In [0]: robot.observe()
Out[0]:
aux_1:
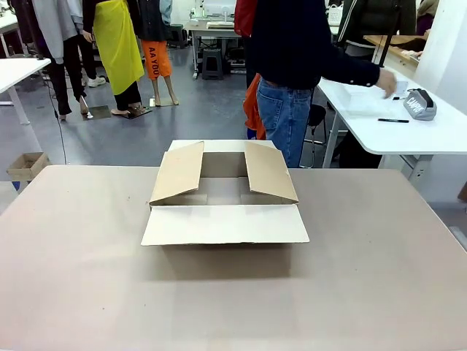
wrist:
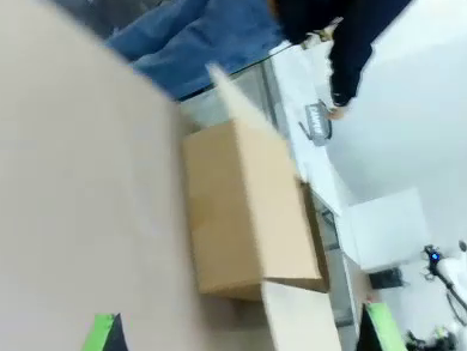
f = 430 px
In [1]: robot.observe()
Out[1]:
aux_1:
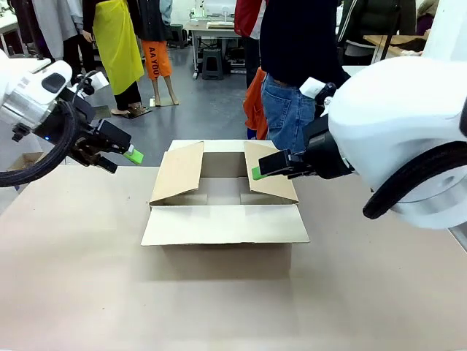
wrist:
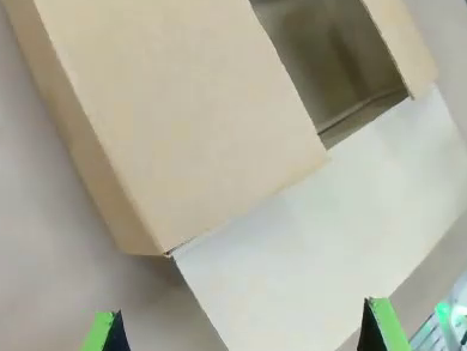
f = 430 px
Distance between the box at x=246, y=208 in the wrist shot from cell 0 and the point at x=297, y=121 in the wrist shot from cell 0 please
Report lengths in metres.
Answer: 0.99
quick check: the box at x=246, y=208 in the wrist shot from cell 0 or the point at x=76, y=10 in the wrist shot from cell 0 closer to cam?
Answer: box at x=246, y=208 in the wrist shot from cell 0
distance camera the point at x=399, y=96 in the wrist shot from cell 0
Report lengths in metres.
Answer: 2.64
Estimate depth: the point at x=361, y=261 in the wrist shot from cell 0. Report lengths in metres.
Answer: 2.52
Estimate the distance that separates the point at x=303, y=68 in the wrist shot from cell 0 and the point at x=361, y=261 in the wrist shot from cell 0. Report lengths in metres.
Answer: 1.22
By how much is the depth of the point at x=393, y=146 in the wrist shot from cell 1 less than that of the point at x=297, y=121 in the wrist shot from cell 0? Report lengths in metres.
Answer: 1.15
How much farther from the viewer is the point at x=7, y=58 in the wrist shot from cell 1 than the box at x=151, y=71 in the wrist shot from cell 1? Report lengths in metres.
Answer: 0.05
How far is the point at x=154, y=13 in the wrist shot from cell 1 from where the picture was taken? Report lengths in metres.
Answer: 0.27
